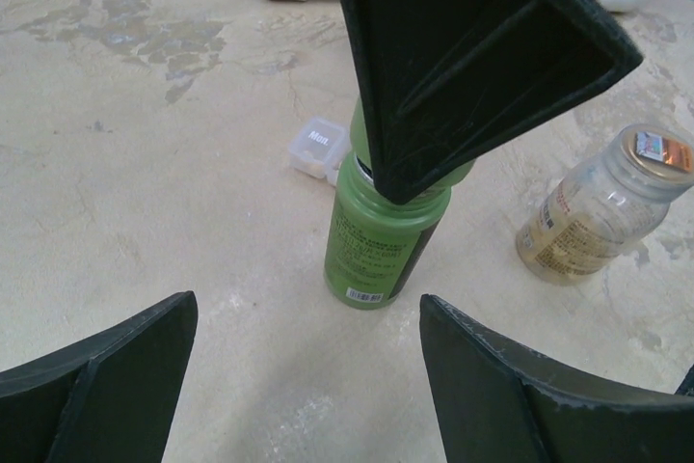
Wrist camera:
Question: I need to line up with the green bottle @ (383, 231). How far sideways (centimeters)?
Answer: right: 3.0 centimeters

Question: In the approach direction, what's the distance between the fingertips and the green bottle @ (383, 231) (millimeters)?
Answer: ~35 millimeters

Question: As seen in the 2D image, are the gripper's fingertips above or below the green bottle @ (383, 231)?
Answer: below

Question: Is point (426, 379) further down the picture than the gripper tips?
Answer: yes

